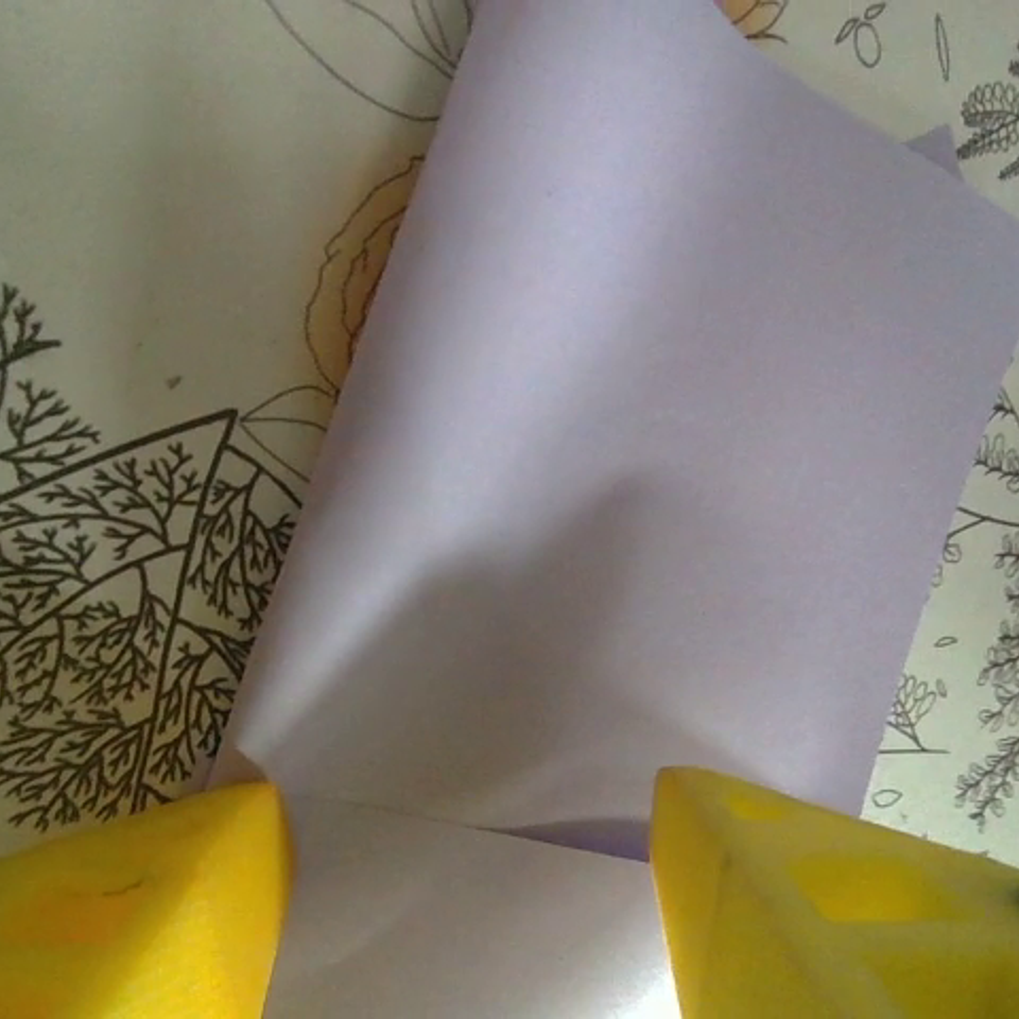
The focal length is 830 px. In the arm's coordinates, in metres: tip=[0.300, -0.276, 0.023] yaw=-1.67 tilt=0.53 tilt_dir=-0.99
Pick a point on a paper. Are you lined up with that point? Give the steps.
Paper: pixel (684, 351)
Spot straight below the gripper: (444, 792)
Error right in the picture: about 0.034 m
Error up in the picture: about 0.053 m
Picture right, in the arm's axes = (cos(yaw), sin(yaw)) = (cos(-1.67), sin(-1.67)) = (-0.099, -0.995)
Picture up, in the arm's axes = (-sin(yaw), cos(yaw)) = (0.995, -0.099)
Move = error right * picture right + error up * picture up = 0.034 * (-0.099, -0.995) + 0.053 * (0.995, -0.099) = (0.049, -0.039) m
Target = tip + move = (0.300, -0.276) + (0.049, -0.039) = (0.349, -0.315) m
Distance to move = sqrt(0.049^2 + (-0.039)^2) = 0.063 m
Lined up (within 0.02 m)? 0.063 >= 0.02, so no
